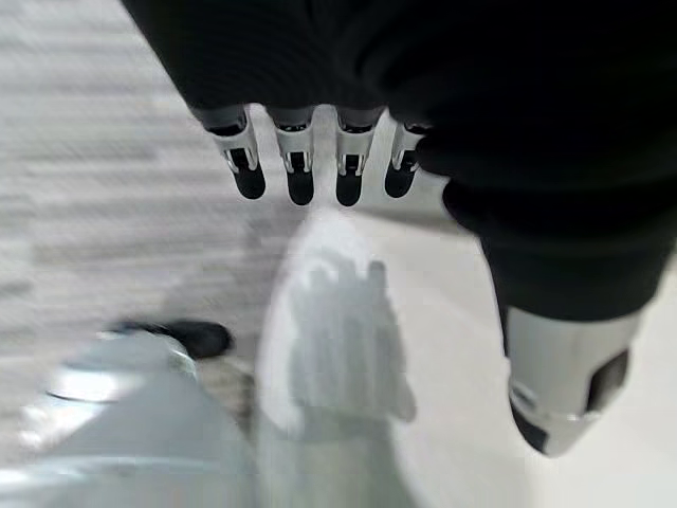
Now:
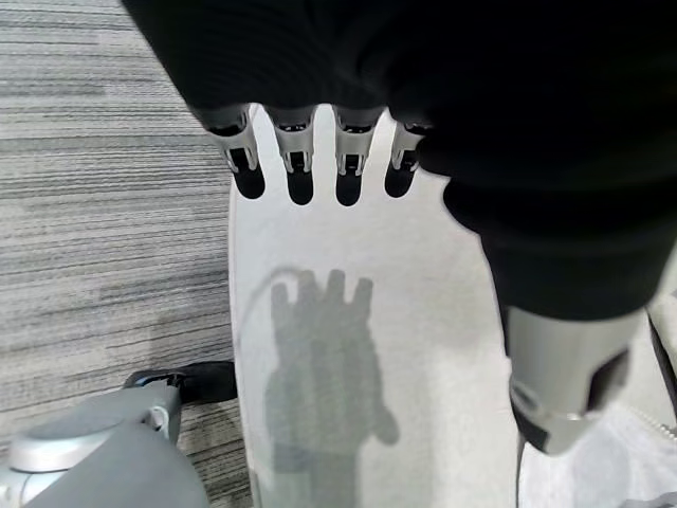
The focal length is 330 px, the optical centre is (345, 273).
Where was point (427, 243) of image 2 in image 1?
[476, 410]
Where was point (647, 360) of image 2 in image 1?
out of view
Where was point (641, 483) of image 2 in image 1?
out of view
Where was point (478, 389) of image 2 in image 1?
out of view
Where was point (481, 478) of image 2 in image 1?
out of view
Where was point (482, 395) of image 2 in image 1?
out of view
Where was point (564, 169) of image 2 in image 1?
on the gripper
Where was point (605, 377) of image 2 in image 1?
on the gripper
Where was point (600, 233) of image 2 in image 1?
on the gripper
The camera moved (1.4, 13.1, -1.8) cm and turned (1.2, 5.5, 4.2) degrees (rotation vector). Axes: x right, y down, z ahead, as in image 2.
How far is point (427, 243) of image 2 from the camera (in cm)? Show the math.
In image 1: (476, 410)
Lens distortion: small
With the camera's turn undone = (476, 410) rotated by (-1.2, -5.5, -4.2) degrees = (451, 405)
Shift in y = 405 − 243 = 162 px
Pixels from centre = 405 − 273 = 132 px
Depth = (focal length × move down − pixels from centre × move ahead) / shift = (330 × 13.1 − 132 × (-1.8)) / 162 = (4323 − (-237.6)) / 162 = 4560.6 / 162 = 28.2 cm
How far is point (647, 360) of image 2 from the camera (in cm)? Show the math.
In image 1: out of view, so can't triangulate
Depth ≈ 33.6 cm
